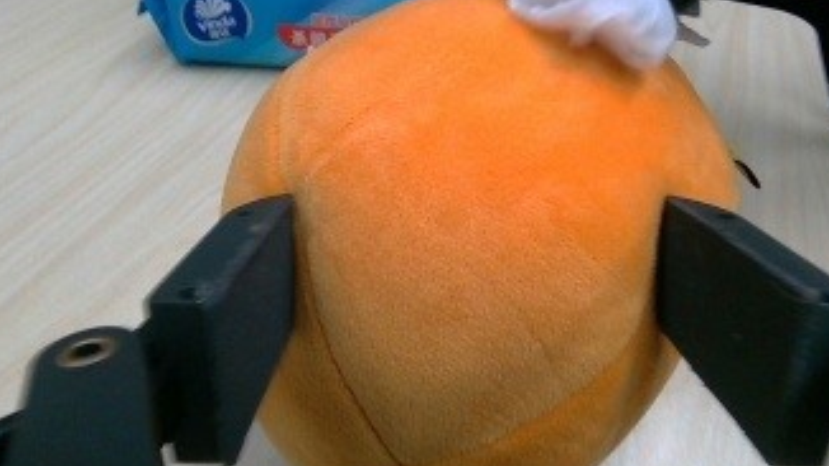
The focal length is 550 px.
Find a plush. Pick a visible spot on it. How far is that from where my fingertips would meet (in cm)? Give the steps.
Where the fingertips would meet: at (474, 230), depth ≈ 11.4 cm
Plush: at (476, 151), depth ≈ 8.5 cm
Ahead = object depth − fingertip depth = 8.5 − 11.4 = -2.9 cm
Right of the fingertips ≈ -0.2 cm
Down from the fingertips ≈ -1.4 cm
Distance = √(ahead² + right² + down²) = √((-2.9)² + (-0.2)² + (-1.4)²) = 3.2 cm
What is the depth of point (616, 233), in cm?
8.5
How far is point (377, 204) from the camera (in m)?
0.084
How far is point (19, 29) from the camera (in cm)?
32.4
